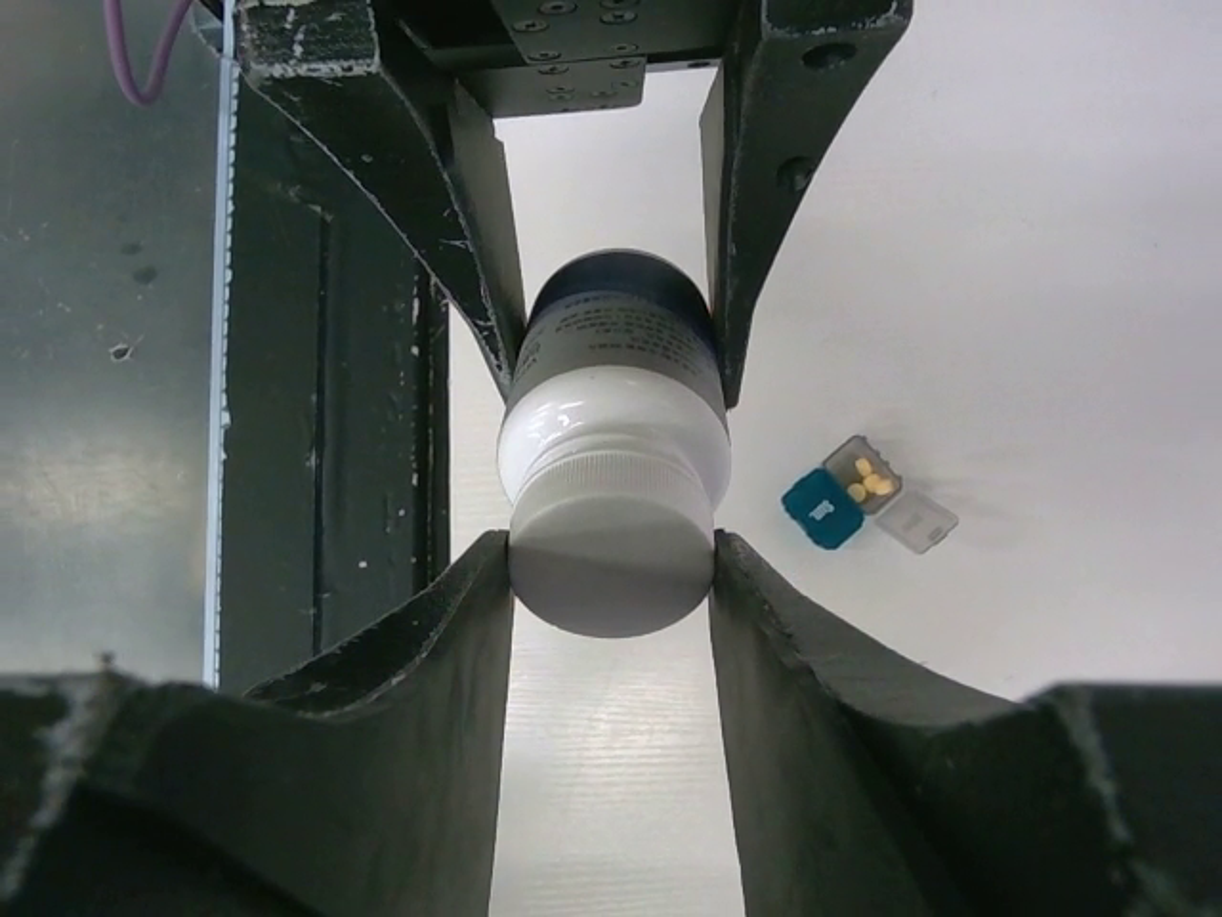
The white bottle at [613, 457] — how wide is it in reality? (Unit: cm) 5 centimeters
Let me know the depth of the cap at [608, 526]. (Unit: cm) 13 centimeters
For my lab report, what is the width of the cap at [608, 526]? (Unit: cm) 4 centimeters
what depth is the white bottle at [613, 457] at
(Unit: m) 0.13 meters
